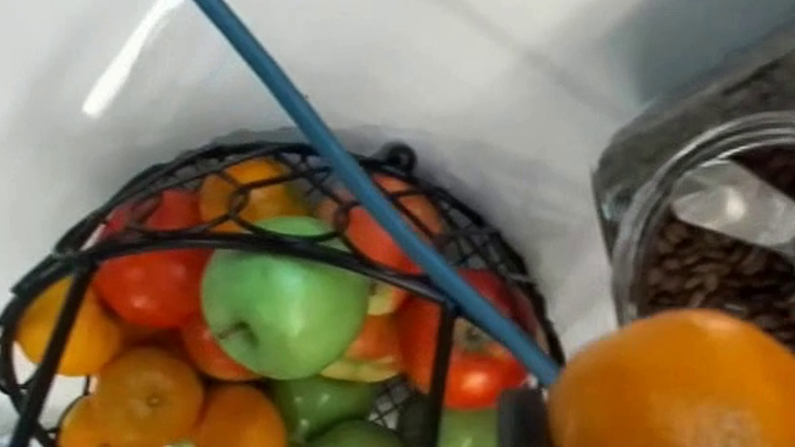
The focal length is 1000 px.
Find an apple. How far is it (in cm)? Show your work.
Pixel: (282, 305)
Opposite edges: (202, 299), (357, 334)
Size in the image = √((357 − 202)² + (334 − 299)²) = 159 px
True size ≈ 6.9 cm
Depth = focal length × true size ÷ size in the image = 1000 × 6.9 ÷ 159 = 43.4 cm
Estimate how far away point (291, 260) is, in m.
0.42
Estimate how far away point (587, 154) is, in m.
0.49
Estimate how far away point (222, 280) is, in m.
0.43
